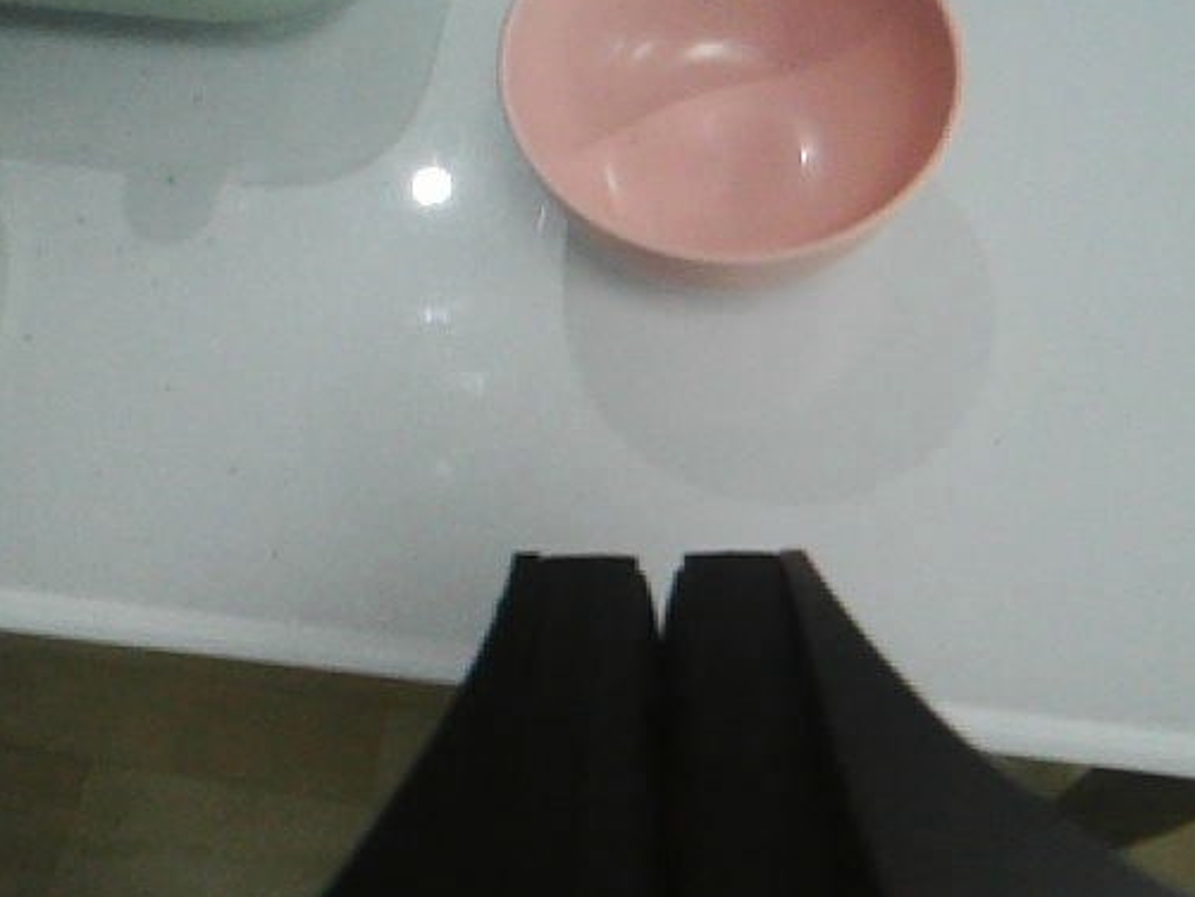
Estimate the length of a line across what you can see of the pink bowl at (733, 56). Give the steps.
Physical size ≈ 13.4 cm
Edges: (502, 81), (957, 81)
Apparent size = 957 - 502 = 455 px
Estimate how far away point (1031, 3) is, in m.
0.429
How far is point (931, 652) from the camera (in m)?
0.327
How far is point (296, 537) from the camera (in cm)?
34.2
